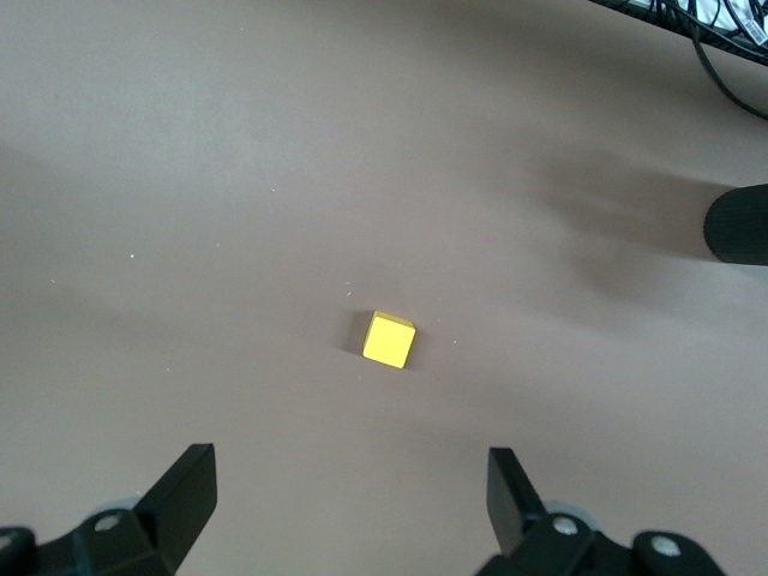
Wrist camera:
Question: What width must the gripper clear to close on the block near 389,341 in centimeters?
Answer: 5.7

